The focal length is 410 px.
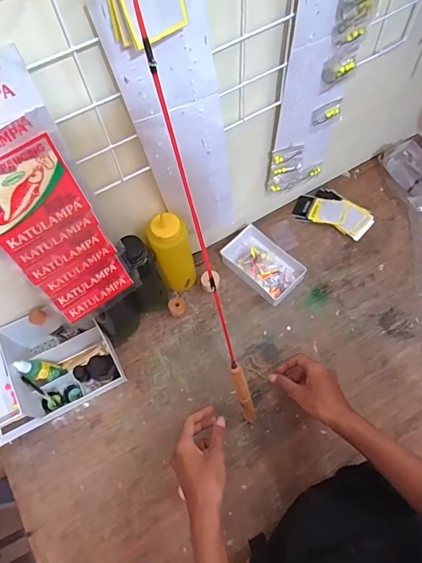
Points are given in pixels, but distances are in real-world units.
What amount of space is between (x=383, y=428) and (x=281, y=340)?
20.9 centimetres

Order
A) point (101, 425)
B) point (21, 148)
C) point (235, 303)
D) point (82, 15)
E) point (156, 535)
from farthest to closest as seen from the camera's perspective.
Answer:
1. point (235, 303)
2. point (101, 425)
3. point (156, 535)
4. point (21, 148)
5. point (82, 15)

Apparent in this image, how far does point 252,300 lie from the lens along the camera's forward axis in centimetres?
74.2

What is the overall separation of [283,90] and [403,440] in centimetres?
55.1

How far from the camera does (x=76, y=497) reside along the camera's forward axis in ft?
2.036

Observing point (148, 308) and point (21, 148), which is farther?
point (148, 308)

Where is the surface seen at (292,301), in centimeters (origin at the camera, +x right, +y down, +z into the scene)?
(14.5, 3.6, 73.2)

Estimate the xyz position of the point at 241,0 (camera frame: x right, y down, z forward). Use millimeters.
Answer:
(31, -279, 409)

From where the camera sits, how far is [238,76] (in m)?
0.488

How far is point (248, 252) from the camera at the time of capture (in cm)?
76.1

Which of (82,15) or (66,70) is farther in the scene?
(66,70)

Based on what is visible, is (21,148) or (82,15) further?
(21,148)

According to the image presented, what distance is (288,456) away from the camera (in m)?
0.640

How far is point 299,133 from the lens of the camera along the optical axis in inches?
23.81

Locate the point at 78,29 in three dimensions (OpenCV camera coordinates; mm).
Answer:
(-111, -211, 345)

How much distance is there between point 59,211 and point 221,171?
0.230 metres

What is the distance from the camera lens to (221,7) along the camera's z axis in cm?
40.2

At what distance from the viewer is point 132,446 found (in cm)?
65.0

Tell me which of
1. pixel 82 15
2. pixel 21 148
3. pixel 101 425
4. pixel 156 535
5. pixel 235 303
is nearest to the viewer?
pixel 82 15

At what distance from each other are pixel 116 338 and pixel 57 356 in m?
0.099

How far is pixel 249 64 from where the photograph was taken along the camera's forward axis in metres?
0.478

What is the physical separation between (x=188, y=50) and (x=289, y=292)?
1.472 feet

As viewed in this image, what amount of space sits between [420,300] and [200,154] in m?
0.467
